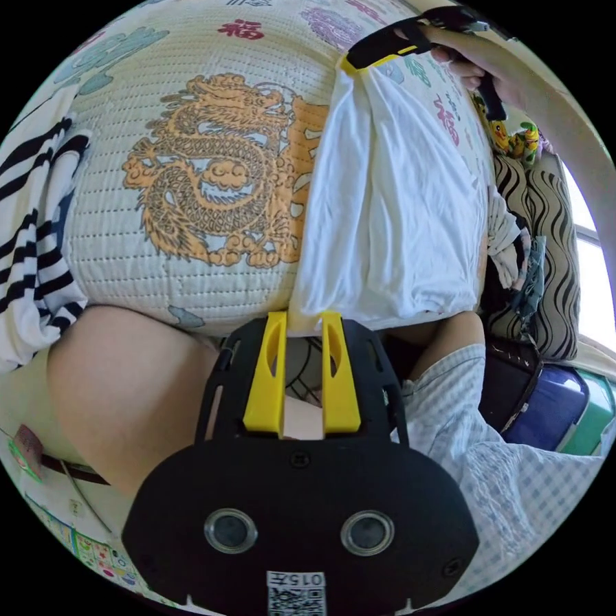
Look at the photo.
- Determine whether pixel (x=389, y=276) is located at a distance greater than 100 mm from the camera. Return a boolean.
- true
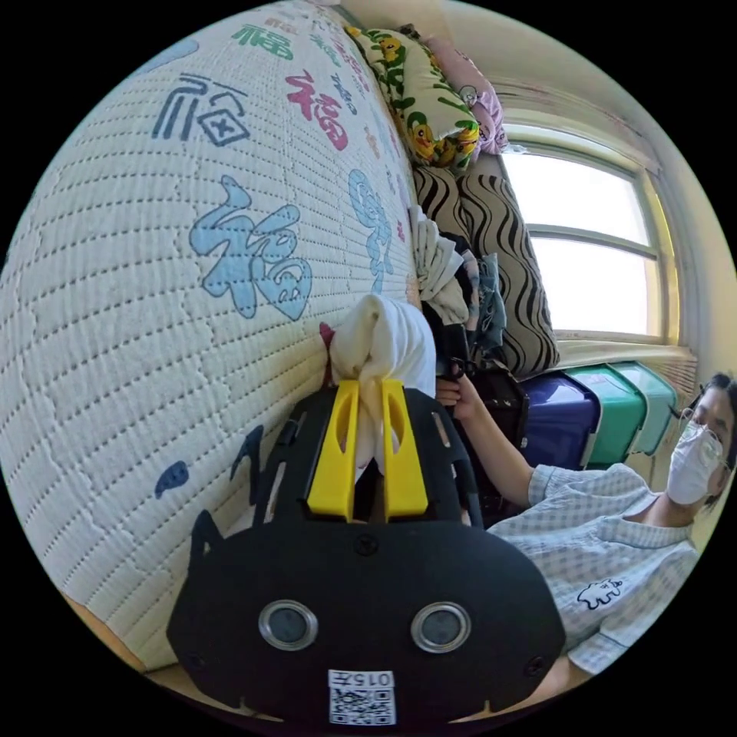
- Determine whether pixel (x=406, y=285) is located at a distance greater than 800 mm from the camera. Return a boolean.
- false
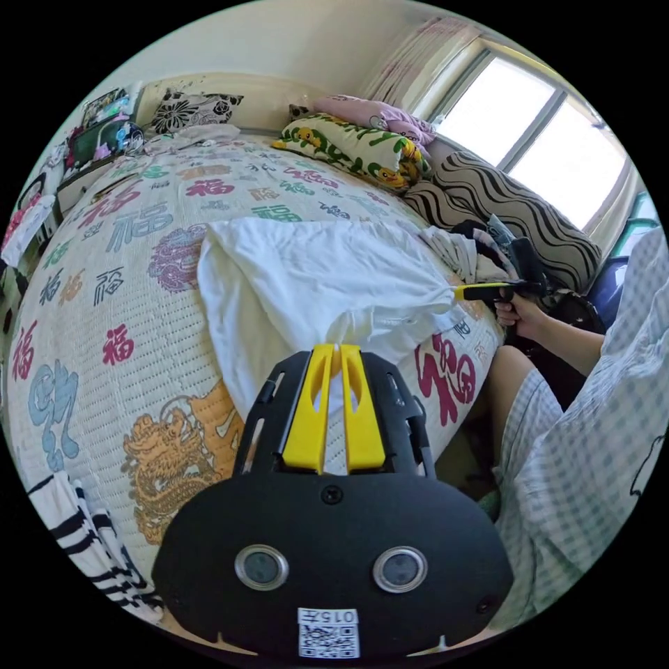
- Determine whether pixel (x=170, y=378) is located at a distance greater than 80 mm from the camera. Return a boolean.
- true
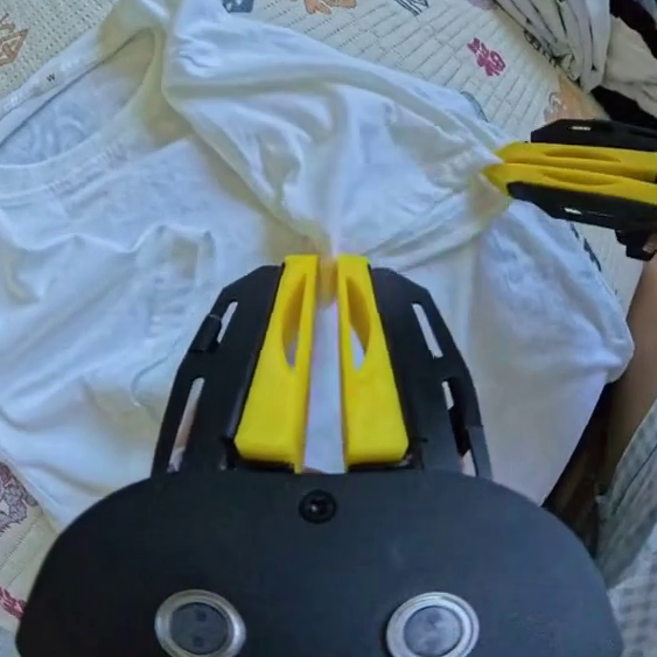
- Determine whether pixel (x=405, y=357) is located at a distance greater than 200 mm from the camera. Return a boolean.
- false
